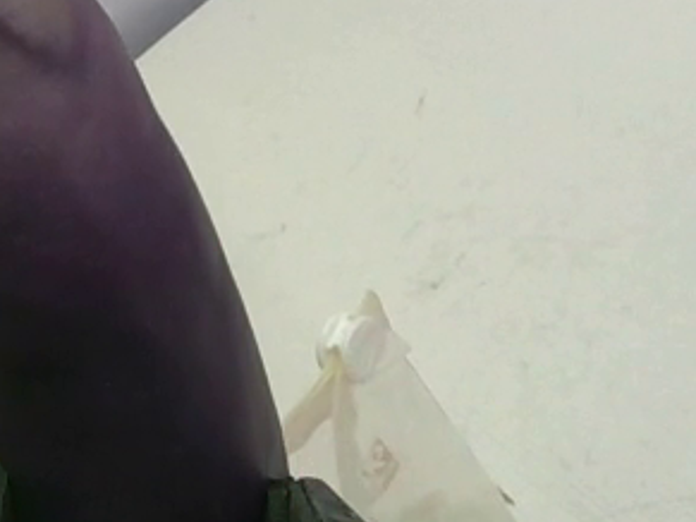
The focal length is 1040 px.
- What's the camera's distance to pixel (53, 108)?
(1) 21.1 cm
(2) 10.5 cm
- 2
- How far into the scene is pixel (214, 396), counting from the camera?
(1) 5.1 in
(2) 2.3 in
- 1
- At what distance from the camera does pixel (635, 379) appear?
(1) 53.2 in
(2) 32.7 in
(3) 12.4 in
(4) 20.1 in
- 4
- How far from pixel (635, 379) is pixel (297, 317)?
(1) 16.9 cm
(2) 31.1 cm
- 1
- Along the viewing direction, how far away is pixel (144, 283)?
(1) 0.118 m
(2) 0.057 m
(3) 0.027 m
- 1
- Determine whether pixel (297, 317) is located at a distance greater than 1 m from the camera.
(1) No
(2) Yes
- 1
